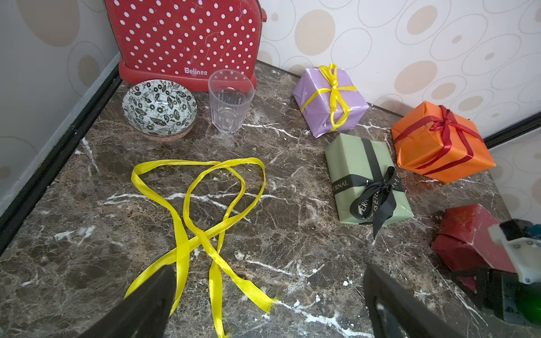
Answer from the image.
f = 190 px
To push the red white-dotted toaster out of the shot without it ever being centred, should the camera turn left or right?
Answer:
right
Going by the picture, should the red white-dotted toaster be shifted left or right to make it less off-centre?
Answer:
right
